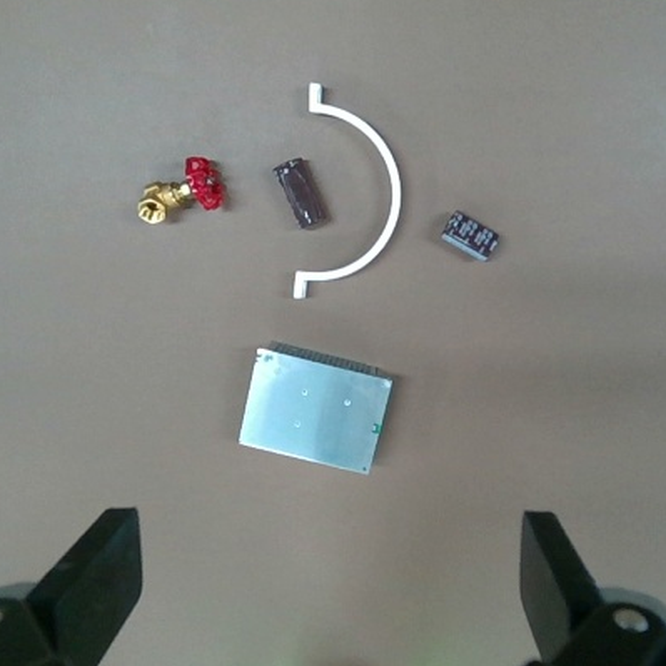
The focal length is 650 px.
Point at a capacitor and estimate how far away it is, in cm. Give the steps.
Location: (299, 196)
Endpoints: (288, 160), (316, 228)
Size in the image = √((316 - 288)² + (228 - 160)²) = 74 px
Actual size ≈ 6.7 cm
Distance from the camera = focal length × actual size / size in the image = 650 × 6.7 / 74 = 58.9 cm
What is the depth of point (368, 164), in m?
0.614
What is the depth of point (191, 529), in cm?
68.4
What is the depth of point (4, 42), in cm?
60.6
